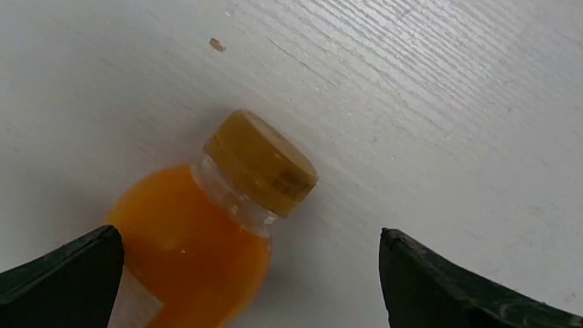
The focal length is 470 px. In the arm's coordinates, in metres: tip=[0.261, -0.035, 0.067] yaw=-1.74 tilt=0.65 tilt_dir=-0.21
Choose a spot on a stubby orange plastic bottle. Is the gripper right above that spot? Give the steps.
Stubby orange plastic bottle: pixel (194, 223)
Where the gripper would land: (248, 229)
Gap right in the picture ≈ -0.017 m
Gap up in the picture ≈ 0.004 m
Picture right, in the arm's axes = (cos(yaw), sin(yaw)) = (cos(-1.74), sin(-1.74)) = (-0.168, -0.986)
Picture up, in the arm's axes = (-sin(yaw), cos(yaw)) = (0.986, -0.168)
Move = gap right × picture right + gap up × picture up = -0.017 × (-0.168, -0.986) + 0.004 × (0.986, -0.168) = (0.007, 0.016) m
Target = tip + move = (0.261, -0.035) + (0.007, 0.016) = (0.268, -0.019) m
Length of the move = √(0.007² + 0.016²) = 0.017 m
Lined up (within 0.02 m)? 0.017 < 0.02, so yes
